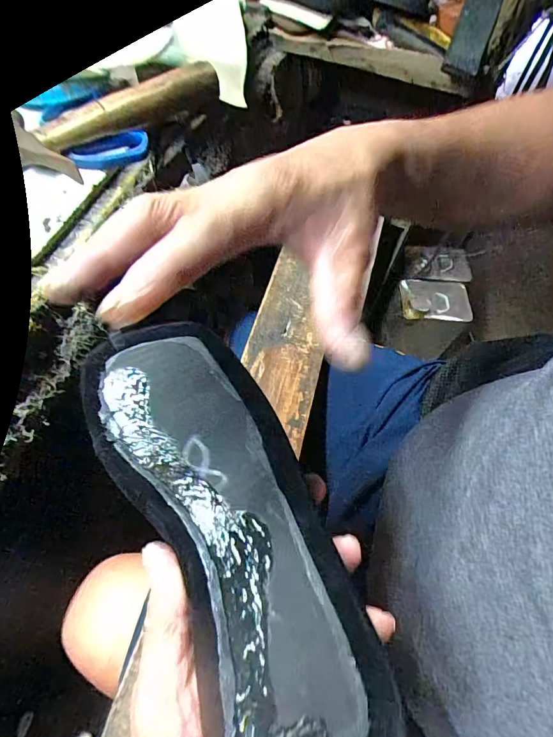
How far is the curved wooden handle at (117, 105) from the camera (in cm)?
38.9
